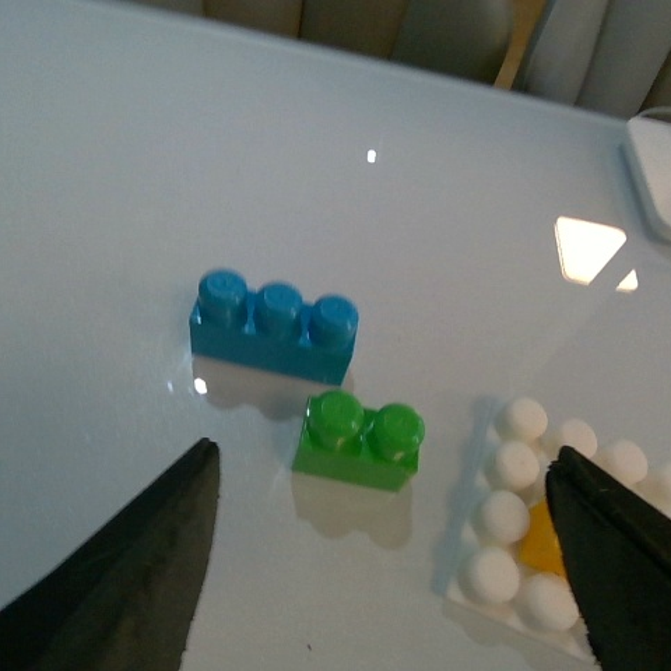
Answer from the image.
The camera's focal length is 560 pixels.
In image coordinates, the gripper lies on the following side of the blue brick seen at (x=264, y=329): right.
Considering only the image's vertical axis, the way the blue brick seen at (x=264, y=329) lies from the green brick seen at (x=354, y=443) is up.
